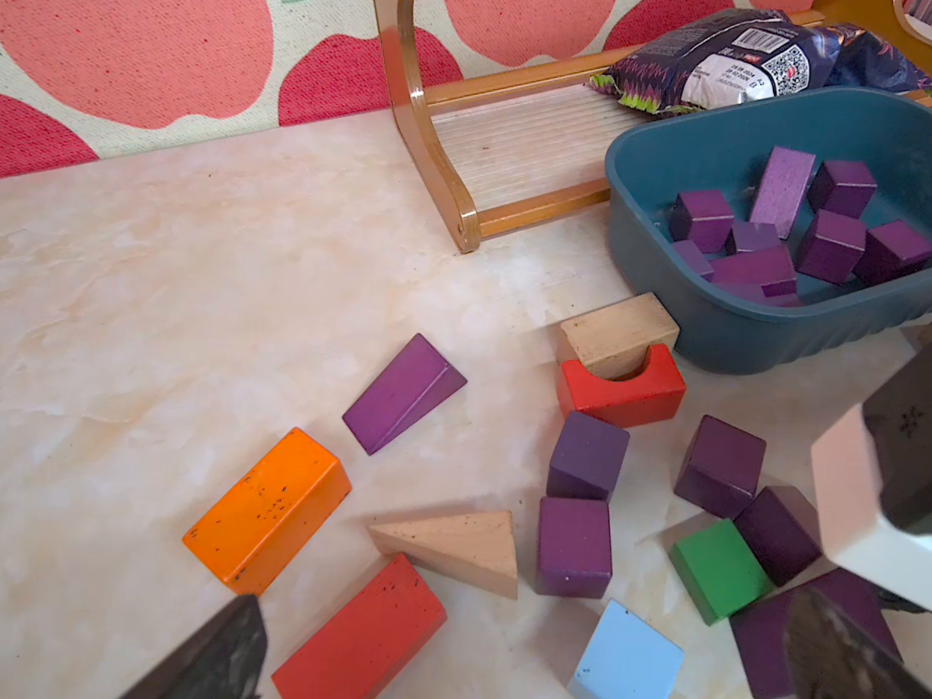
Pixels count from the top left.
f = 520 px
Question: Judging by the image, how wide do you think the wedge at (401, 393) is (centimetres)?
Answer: 3 centimetres

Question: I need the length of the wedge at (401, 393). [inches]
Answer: 2 inches

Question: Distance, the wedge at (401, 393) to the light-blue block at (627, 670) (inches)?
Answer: 6 inches

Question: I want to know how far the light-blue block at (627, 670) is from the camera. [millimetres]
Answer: 179 millimetres

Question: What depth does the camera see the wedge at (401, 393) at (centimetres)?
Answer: 27 centimetres

